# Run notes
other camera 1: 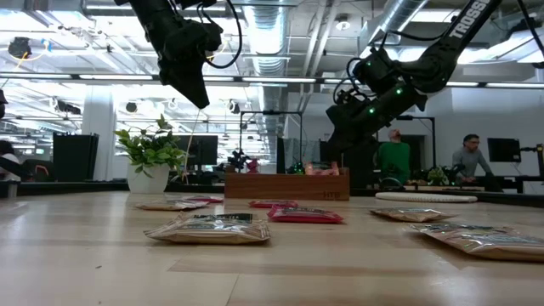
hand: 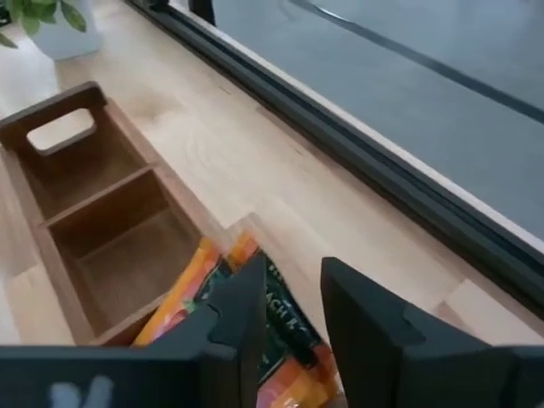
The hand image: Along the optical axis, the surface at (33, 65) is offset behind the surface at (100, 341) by 23.2 centimeters.
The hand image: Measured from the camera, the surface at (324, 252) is 22.6 centimeters away.
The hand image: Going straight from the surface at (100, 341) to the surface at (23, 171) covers 12.7 centimeters.
